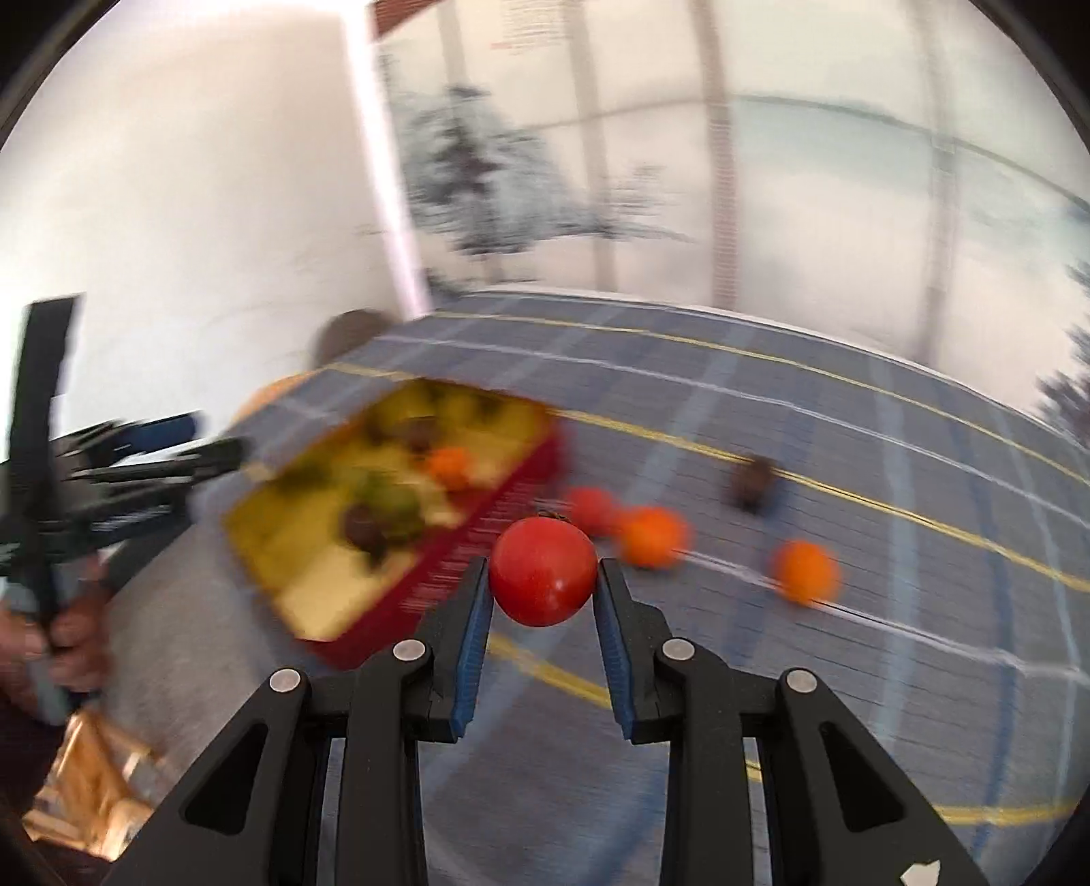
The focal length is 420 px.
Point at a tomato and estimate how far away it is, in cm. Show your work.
Position in the image: (543, 564)
Edge pixels: (542, 516), (542, 626)
Span in pixels = 626 − 516 = 110 px
True span ≈ 3.1 cm
Depth = focal length × true span / span in pixels = 420 × 3.1 / 110 = 11.8 cm
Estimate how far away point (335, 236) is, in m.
1.436
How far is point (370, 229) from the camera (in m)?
1.548
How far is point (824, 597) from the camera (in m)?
0.200
